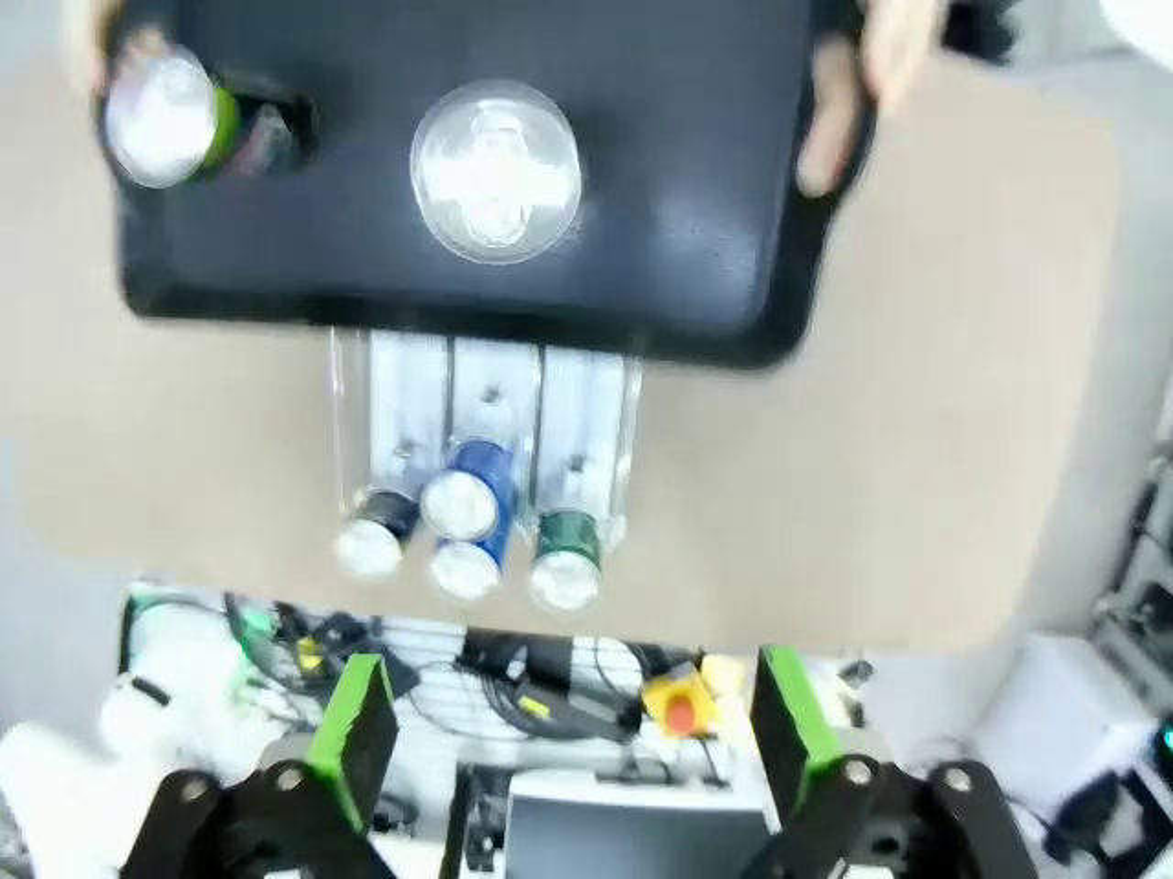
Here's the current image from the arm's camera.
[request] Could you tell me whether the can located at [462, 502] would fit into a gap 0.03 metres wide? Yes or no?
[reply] no
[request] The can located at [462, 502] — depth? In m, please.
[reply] 0.44
